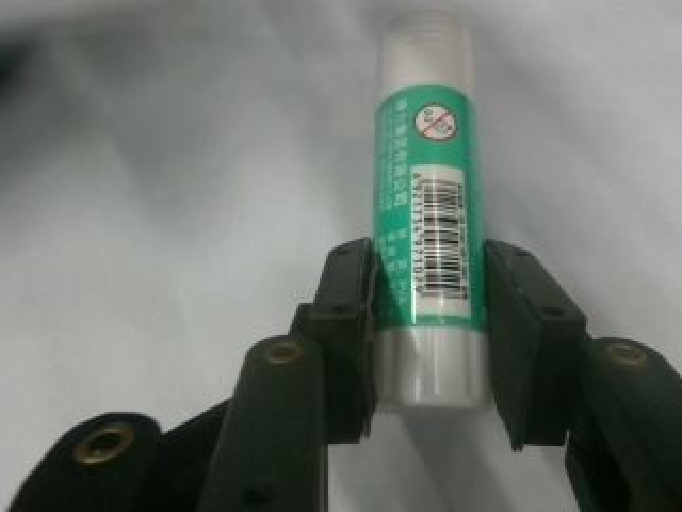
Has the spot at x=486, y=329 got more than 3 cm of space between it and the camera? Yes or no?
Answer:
Yes.
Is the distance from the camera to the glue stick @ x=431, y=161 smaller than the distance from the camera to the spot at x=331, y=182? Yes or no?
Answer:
Yes.
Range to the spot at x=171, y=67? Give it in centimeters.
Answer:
17.5 cm.
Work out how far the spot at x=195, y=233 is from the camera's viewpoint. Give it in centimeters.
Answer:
14.7 cm.
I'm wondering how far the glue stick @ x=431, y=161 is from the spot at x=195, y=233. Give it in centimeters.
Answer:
8.7 cm.
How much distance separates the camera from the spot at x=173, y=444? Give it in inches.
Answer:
2.5 in.
